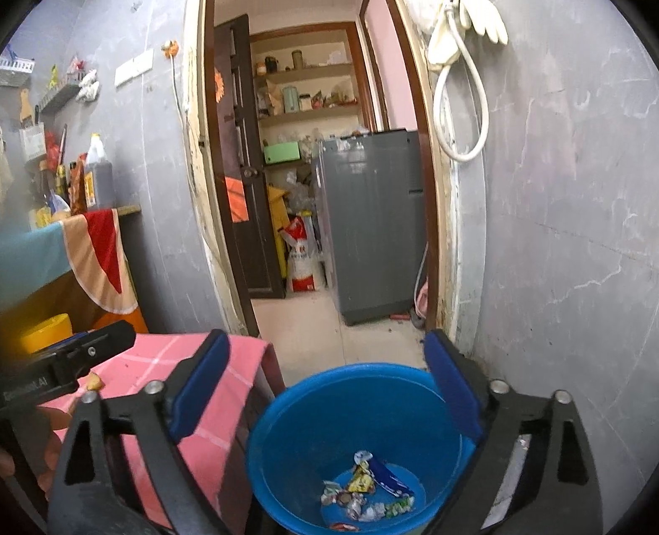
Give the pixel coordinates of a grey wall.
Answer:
(571,248)

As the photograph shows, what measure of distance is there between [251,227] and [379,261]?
31.29 inches

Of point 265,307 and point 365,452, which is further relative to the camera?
point 265,307

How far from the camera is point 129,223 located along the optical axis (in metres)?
0.63

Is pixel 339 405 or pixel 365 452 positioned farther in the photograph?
pixel 365 452

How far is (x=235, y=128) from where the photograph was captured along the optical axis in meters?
1.28

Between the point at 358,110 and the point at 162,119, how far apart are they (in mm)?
1544

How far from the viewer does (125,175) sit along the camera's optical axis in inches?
22.77

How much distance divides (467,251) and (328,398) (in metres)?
0.61

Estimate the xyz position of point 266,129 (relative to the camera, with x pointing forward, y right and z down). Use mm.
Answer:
(1701, -470, -1041)

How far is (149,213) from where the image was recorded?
626mm

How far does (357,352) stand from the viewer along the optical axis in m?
1.02

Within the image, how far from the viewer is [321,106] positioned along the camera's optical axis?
1635mm

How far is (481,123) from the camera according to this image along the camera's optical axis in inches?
21.96

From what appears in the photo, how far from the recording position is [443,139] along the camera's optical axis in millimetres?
499

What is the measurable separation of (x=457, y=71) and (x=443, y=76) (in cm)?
17.7

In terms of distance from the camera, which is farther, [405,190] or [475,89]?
[405,190]

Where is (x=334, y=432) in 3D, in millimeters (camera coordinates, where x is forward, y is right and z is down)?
(364, 9, 274)

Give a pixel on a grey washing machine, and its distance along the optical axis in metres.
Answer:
[370, 232], 1.056 metres

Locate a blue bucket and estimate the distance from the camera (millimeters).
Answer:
(311, 421), 337 millimeters
